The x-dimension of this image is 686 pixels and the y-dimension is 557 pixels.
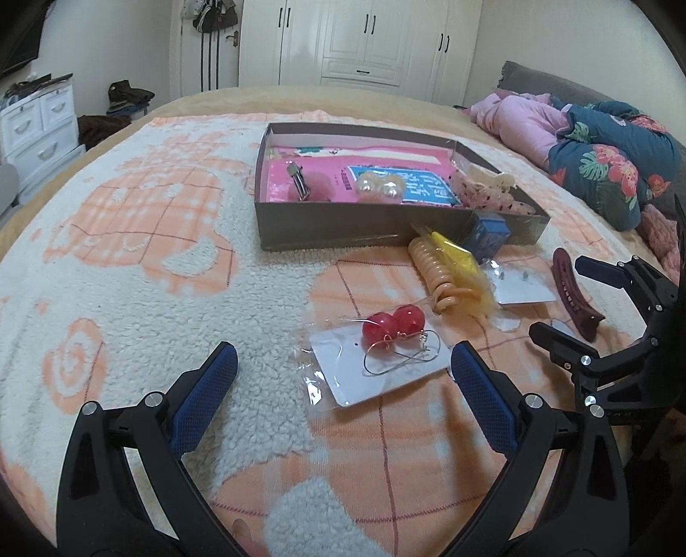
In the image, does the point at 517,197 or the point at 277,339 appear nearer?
the point at 277,339

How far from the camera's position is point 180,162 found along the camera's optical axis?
0.279 metres

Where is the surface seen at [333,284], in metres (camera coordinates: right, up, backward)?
(-0.006, -0.007, -0.166)

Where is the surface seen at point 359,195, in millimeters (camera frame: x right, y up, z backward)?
(14, 66, -218)

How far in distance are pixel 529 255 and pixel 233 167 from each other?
1.141ft

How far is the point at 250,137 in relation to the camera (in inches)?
14.26

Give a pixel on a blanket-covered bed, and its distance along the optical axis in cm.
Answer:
(129, 257), 15.2 cm

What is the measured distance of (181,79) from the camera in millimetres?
2035

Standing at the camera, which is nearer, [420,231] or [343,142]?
[420,231]

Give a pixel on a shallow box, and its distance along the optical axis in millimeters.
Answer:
(326,227), 181 millimeters

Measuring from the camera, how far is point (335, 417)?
0.101m

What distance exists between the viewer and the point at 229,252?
0.177m

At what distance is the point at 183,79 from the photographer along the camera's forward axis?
2.037 metres

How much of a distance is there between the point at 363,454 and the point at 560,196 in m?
0.623

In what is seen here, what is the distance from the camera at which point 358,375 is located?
10.8 cm

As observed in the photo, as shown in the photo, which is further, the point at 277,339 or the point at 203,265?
the point at 203,265

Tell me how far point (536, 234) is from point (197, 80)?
135.74 inches

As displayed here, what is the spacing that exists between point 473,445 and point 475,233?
0.154 metres

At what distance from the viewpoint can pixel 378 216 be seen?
0.181m
